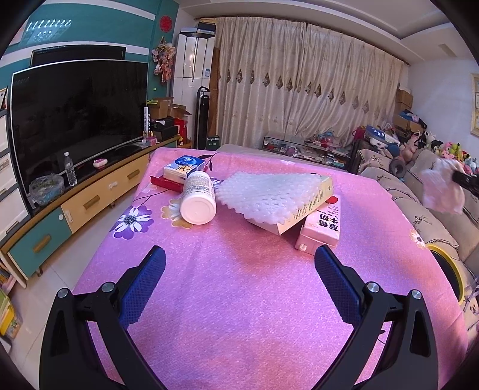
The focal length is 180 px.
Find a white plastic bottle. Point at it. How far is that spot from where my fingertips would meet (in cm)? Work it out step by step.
Where the fingertips would meet: pixel (237, 246), depth ~ 13.1 cm
White plastic bottle: pixel (198, 203), depth ~ 22.7 cm
Forward = object depth - fingertip depth = 22.7 - 13.1 = 9.6 cm
Right of the fingertips ~ -4.9 cm
Down from the fingertips ~ -2.8 cm
Distance = sqrt(forward**2 + right**2 + down**2) = sqrt(9.6**2 + (-4.9)**2 + (-2.8)**2) = 11.1 cm
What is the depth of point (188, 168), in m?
0.32
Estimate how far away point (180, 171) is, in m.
0.31
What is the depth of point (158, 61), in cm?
163.3
